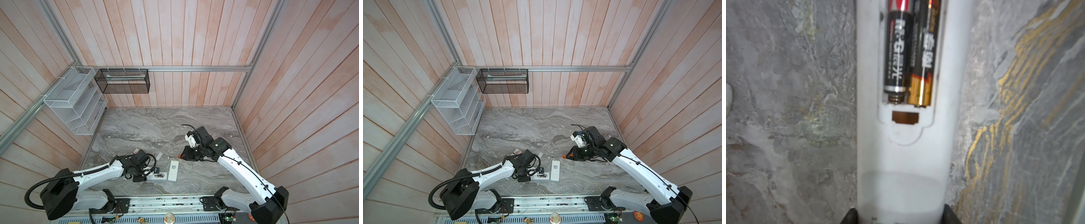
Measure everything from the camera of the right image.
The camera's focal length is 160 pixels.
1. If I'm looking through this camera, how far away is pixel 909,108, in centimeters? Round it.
7 cm
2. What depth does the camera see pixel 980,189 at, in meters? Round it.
0.09 m
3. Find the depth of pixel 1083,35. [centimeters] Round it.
8 cm
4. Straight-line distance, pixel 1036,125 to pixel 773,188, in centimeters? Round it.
17 cm
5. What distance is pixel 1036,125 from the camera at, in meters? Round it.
0.09 m
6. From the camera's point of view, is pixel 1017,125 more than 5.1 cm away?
yep
